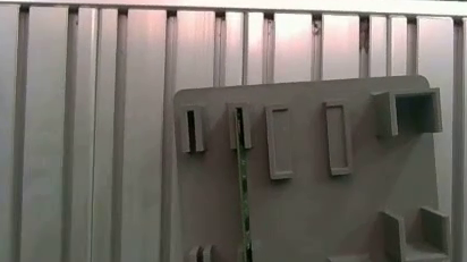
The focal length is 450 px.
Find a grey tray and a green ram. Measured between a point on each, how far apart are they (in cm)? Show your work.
Grey tray: pixel (358, 203), depth ≈ 36.0 cm
Green ram: pixel (245, 203), depth ≈ 34.8 cm
Offset in the image plane ≈ 9.0 cm
Depth offset = 36.0 - 34.8 = 1.2 cm
Straight-line distance = √(offset in the image plane² + depth offset²) = √(9.0² + 1.2²) = 9.1 cm
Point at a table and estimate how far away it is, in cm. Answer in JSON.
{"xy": [40, 180], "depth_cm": 35.8}
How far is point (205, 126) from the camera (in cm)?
35.4
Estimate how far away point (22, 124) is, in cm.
36.4
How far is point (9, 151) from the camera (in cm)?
35.8
